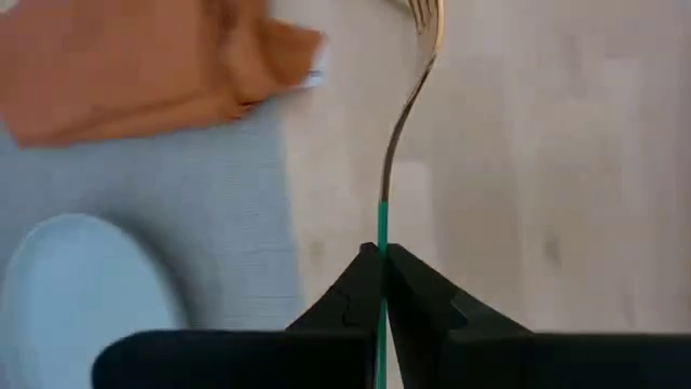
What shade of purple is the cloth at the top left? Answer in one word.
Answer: Orange
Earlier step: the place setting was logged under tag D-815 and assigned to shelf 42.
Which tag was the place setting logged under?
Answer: The place setting was logged under tag D-815.
What's the z-distance of the surface at x=492, y=172 from the camera, in cm? Digits only.
Answer: 18.2
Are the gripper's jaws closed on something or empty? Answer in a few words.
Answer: Closed on a utensil
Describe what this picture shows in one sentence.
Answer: A black gripper holds a fork with a green handle over a pale wooden surface, beside a grey mat, a white dish and a piece of cloth.
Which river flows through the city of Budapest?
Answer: The Danube flows through Budapest.
